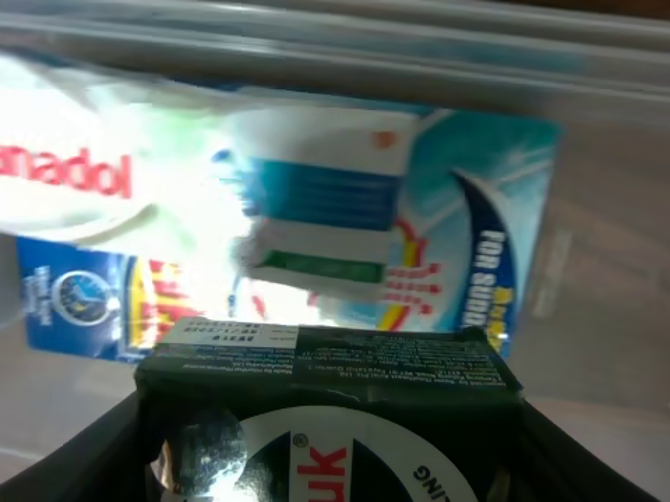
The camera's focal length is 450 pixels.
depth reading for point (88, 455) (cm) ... 6.2
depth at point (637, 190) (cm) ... 16.7
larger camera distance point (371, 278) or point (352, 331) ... point (371, 278)
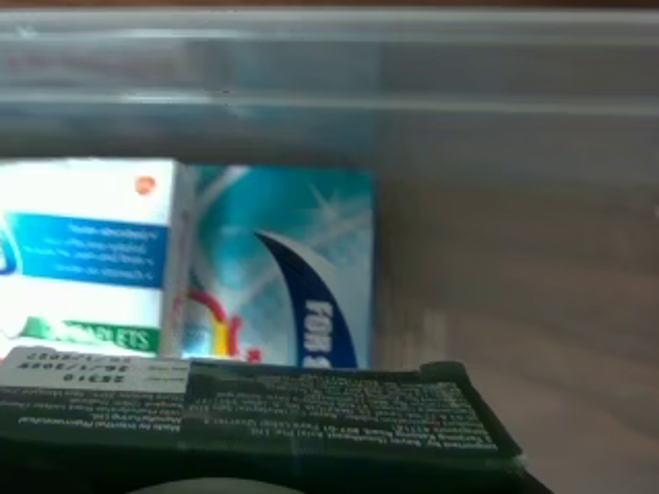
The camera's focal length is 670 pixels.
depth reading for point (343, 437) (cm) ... 7.7
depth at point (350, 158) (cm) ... 20.1
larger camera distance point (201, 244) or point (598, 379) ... point (598, 379)
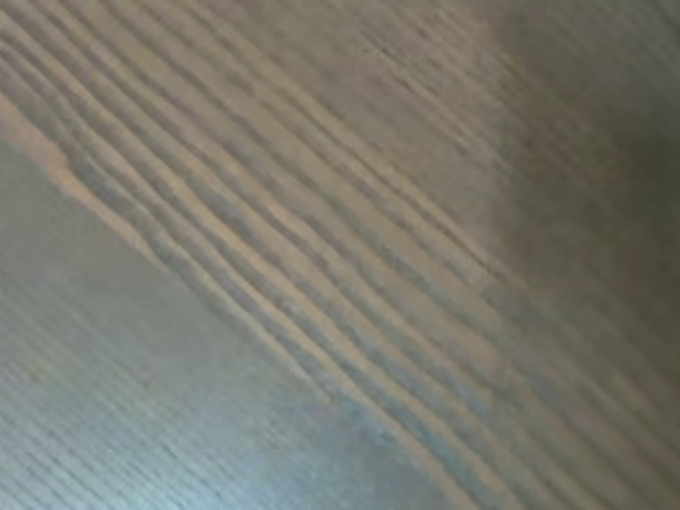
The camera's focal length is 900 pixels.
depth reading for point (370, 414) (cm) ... 32.4
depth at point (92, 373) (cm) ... 33.2
